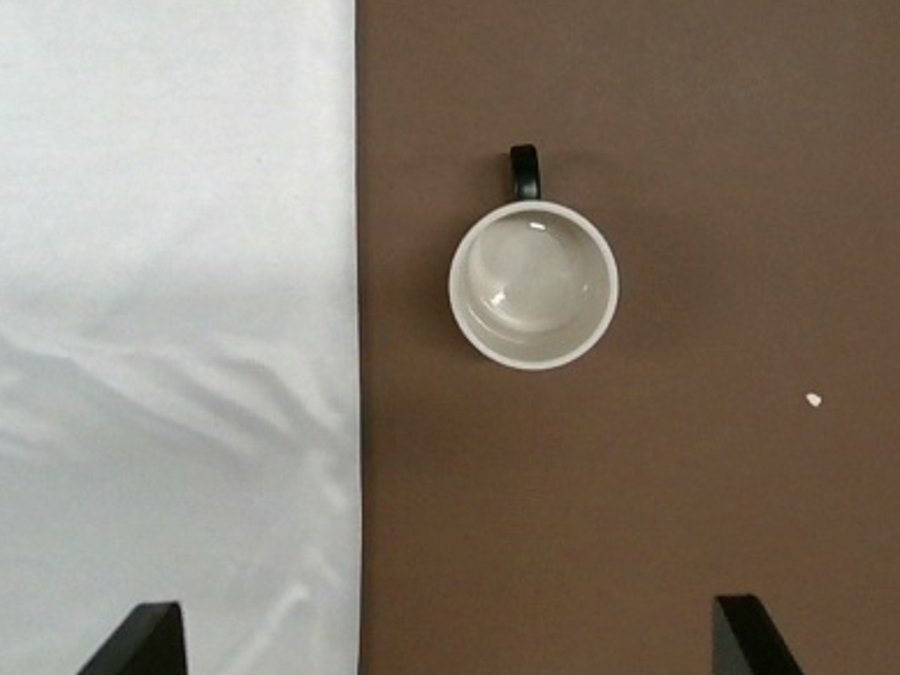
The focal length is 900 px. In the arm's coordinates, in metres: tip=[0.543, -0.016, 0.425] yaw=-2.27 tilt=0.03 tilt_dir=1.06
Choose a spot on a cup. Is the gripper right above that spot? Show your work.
Cup: at (534, 272)
Where the gripper would land: (507, 299)
Offset right in the image ≈ 0.018 m
Offset up in the image ≈ 0.017 m
Image right, in the arm's axes = (cos(yaw), sin(yaw)) = (cos(-2.27), sin(-2.27)) = (-0.644, -0.765)
Image up, in the arm's axes = (-sin(yaw), cos(yaw)) = (0.765, -0.644)
Move = offset right * image right + offset up * image up = 0.018 * (-0.644, -0.765) + 0.017 * (0.765, -0.644) = (0.001, -0.025) m
New position = tip + move = (0.543, -0.016) + (0.001, -0.025) = (0.544, -0.041) m
Length of the move = sqrt(0.001^2 + (-0.025)^2) = 0.025 m
Lined up (within 0.02 m)? 0.025 >= 0.02, so no
